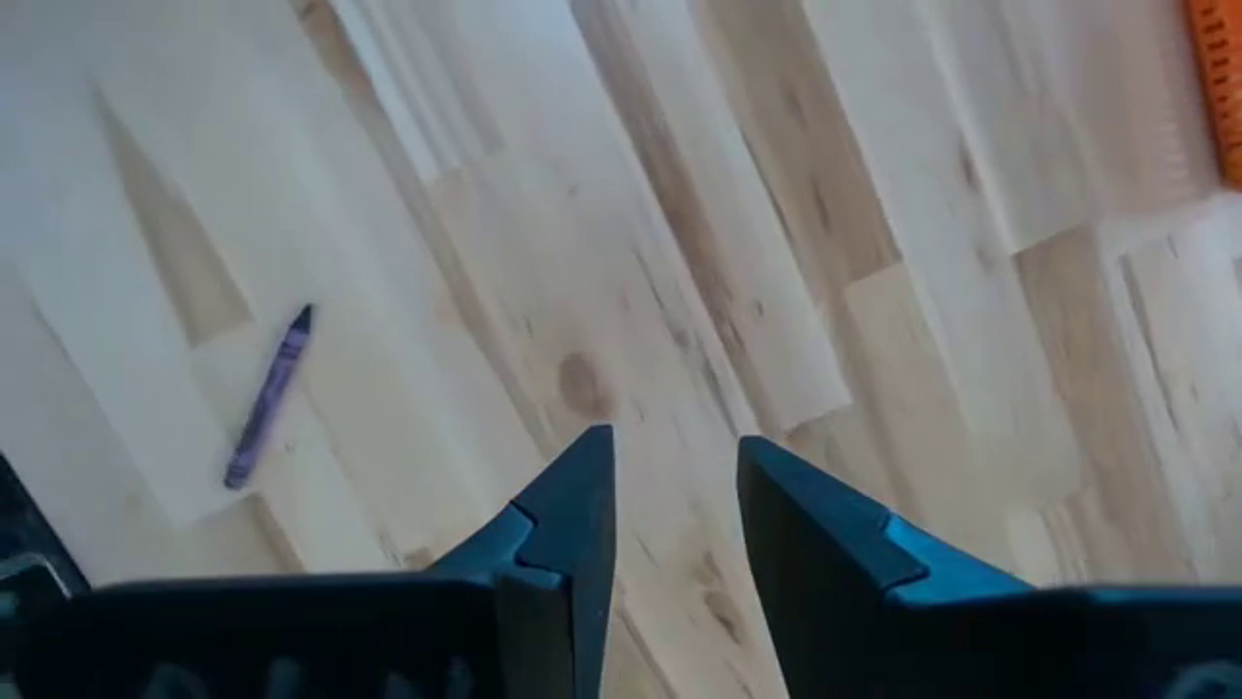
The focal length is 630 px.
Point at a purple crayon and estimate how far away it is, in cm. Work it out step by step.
Location: (247, 449)
Edges: (232, 489), (307, 306)
Size in pixels = sqrt((307 - 232)^2 + (489 - 306)^2) = 198 px
True size ≈ 9.2 cm
Distance from the camera = focal length * true size / size in pixels = 630 * 9.2 / 198 = 29.3 cm
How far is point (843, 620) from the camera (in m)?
0.068
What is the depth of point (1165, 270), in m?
0.279
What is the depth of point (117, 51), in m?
0.257
